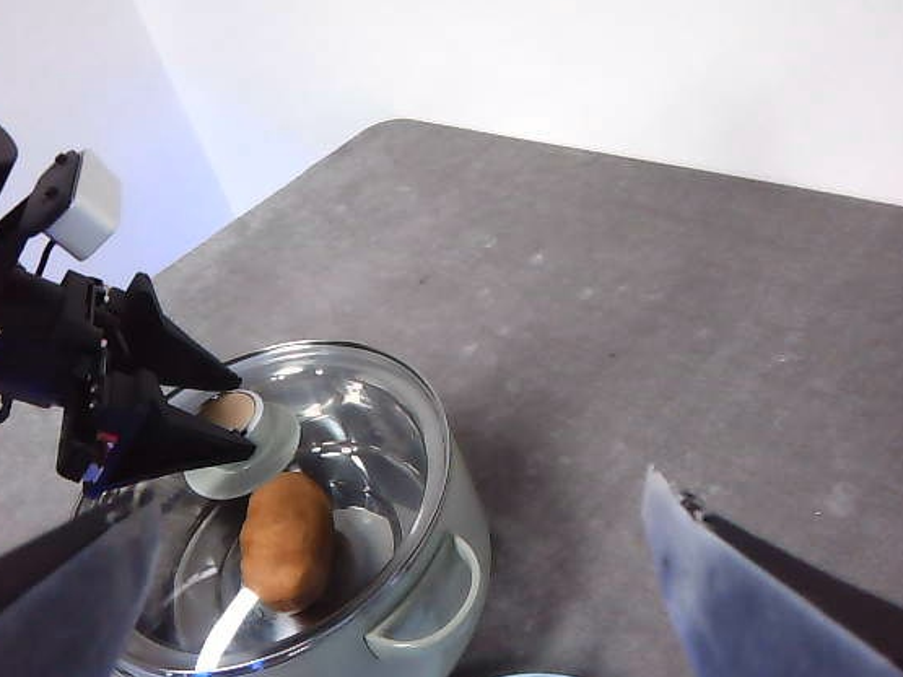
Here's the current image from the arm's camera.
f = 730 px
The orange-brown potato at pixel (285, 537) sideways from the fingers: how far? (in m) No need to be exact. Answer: The left/right displacement of the orange-brown potato at pixel (285, 537) relative to the tool tip is 0.07 m to the left.
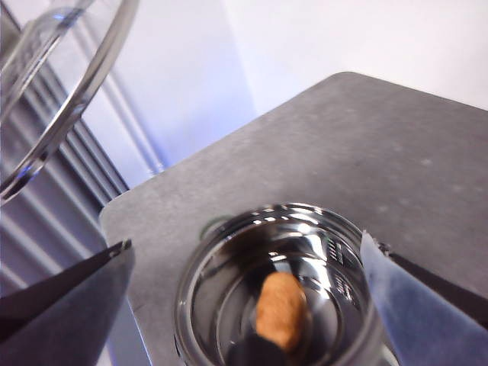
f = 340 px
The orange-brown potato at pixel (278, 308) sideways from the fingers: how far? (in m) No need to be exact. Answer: The left/right displacement of the orange-brown potato at pixel (278, 308) relative to the tool tip is 0.03 m to the right.
